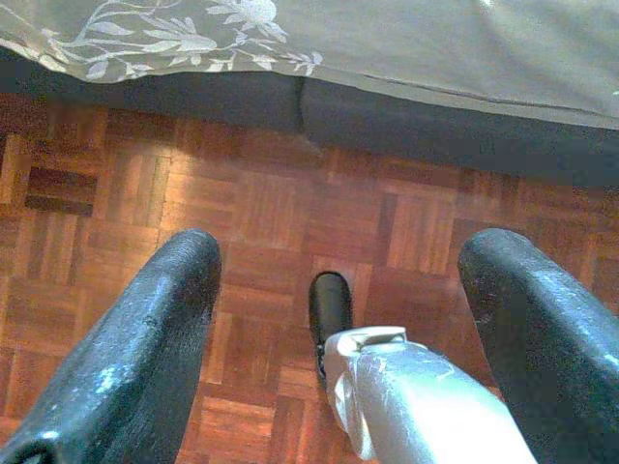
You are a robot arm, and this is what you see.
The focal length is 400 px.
the point at x=593, y=326 depth:
0.06 m
Euclidean the parquet floor at x=262, y=209–the point at x=117, y=126:
0.31 m
the parquet floor at x=262, y=209 depth estimate:
0.70 m
